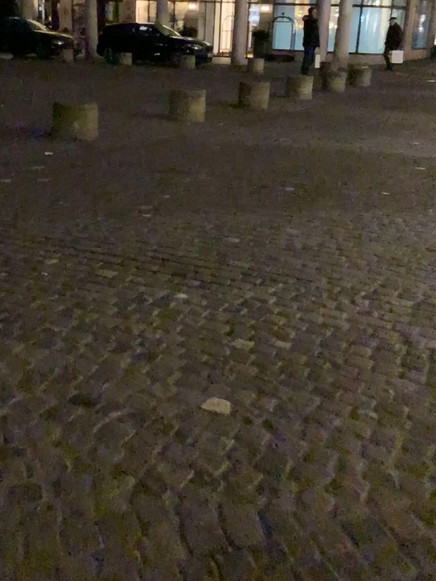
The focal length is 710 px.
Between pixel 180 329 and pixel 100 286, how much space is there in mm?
616

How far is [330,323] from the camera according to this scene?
3.15 m

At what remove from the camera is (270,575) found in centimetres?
171

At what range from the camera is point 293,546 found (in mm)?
1802

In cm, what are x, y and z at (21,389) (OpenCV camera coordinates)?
(-68, 34, 245)

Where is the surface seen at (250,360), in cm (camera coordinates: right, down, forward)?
(13, 27, 277)

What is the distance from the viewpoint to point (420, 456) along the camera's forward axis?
220cm

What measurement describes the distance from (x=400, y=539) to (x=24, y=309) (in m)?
1.91

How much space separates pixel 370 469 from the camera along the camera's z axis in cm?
212

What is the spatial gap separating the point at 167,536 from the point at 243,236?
2683 millimetres

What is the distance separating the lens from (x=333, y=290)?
11.6ft

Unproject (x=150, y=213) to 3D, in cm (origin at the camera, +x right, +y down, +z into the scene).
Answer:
(-45, -51, 469)

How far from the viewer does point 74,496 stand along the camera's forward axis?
194cm

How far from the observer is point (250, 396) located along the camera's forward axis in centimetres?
250

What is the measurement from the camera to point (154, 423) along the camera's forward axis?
2304 millimetres

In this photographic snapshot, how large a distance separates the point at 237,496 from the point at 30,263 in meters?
2.13
